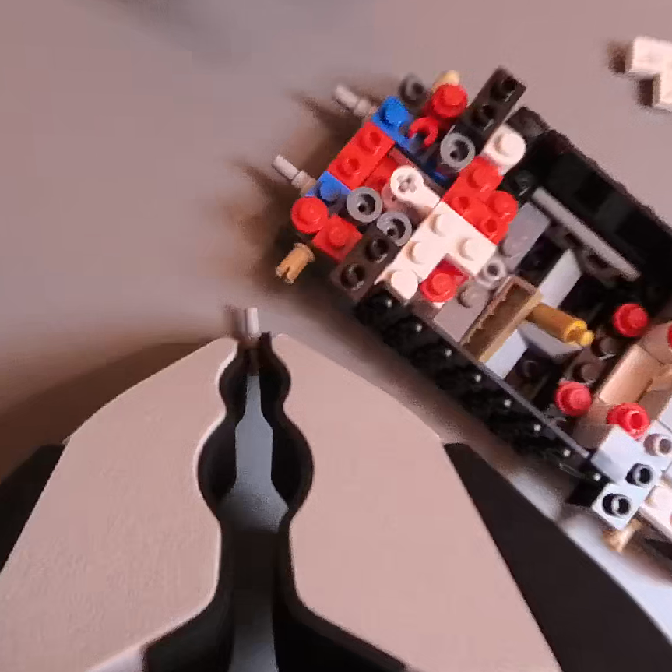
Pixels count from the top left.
Could you work out the distance between pixel (x=155, y=220) and pixel (x=378, y=606)?
[1] 371 millimeters
[2] 109 millimeters
[3] 201 millimeters
2
Could you estimate how far pixel (x=155, y=220) is from the camera?
[1] 149 millimeters
[2] 104 millimeters
1
Please verify whether the lens is less than 300 millimeters from pixel (x=56, y=425).
[1] No
[2] Yes
2
From where this photo was taken, how far away is pixel (x=627, y=512)?
[1] 29 millimeters
[2] 136 millimeters
[3] 63 millimeters
2
